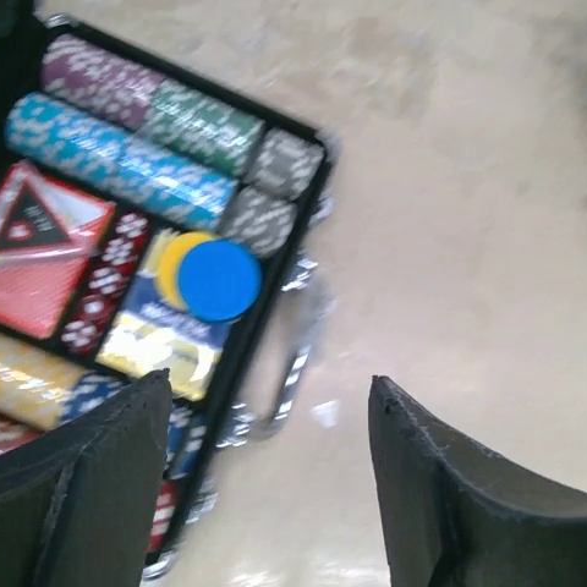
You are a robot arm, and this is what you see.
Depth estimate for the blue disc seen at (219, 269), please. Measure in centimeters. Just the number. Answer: 32.0
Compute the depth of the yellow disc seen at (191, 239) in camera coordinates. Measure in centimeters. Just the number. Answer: 32.5
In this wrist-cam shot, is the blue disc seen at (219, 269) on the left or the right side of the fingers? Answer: left
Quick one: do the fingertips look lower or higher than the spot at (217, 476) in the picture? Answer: higher
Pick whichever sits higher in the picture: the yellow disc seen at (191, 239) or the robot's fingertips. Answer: the yellow disc seen at (191, 239)
